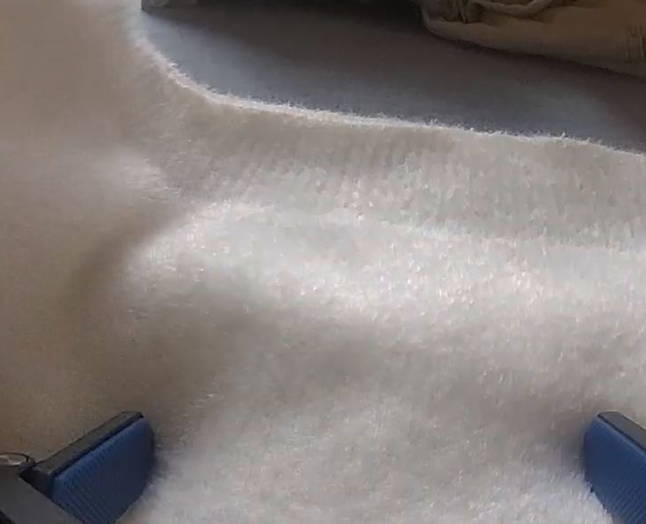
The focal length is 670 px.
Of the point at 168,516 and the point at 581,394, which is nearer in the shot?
the point at 168,516

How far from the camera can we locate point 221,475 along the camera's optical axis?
0.448ft

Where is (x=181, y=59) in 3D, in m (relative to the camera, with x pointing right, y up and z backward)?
(-0.085, 0.120, -0.376)

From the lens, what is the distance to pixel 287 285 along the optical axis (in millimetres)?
177

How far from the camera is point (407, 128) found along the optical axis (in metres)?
0.254

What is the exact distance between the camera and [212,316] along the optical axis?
0.546 feet

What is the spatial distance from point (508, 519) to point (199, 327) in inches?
3.42

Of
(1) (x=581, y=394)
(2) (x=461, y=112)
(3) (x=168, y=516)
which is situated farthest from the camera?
(2) (x=461, y=112)

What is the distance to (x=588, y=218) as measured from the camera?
21.3 centimetres

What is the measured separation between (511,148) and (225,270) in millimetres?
125

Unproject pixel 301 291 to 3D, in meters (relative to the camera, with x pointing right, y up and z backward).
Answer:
(-0.006, -0.008, -0.176)

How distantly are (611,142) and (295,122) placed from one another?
14.9 cm

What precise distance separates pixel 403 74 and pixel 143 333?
241 mm

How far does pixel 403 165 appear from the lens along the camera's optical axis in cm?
23.9

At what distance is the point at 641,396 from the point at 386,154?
0.436 ft

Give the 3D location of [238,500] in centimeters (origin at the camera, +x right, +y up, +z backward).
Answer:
(-1.8, -4.9, -13.1)

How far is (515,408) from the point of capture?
5.70 inches

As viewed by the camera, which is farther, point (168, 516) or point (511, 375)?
point (511, 375)

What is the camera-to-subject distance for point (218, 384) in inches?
6.07

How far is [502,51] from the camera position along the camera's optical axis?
0.380 metres

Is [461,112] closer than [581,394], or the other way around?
[581,394]

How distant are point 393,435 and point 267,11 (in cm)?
37.5

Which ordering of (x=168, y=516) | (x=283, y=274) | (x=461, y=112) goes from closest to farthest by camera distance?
1. (x=168, y=516)
2. (x=283, y=274)
3. (x=461, y=112)
